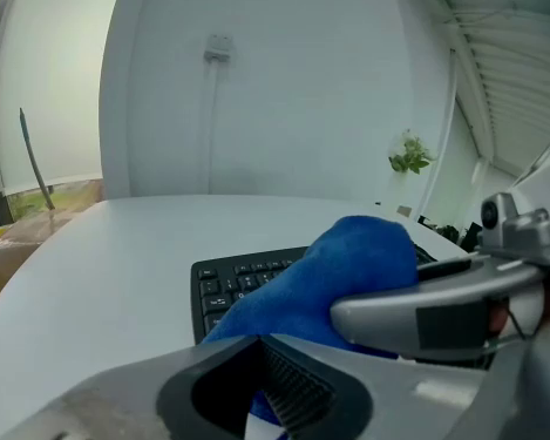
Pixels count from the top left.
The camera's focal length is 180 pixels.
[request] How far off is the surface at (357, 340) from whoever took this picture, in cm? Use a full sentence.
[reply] The camera is separated from the surface at (357, 340) by 7.6 centimetres.
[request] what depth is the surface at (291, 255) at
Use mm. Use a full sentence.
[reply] The surface at (291, 255) lies at roughly 210 millimetres from the camera.
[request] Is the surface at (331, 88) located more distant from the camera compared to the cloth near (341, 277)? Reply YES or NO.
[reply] YES.
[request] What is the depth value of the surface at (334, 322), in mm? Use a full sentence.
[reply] The estimated depth of the surface at (334, 322) from the camera is 102 millimetres.
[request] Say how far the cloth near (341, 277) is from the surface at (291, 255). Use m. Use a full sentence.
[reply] The vector from the cloth near (341, 277) to the surface at (291, 255) has a length of 0.113 metres.
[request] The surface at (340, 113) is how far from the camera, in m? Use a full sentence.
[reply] Looking through the camera, the surface at (340, 113) is about 0.750 metres away.
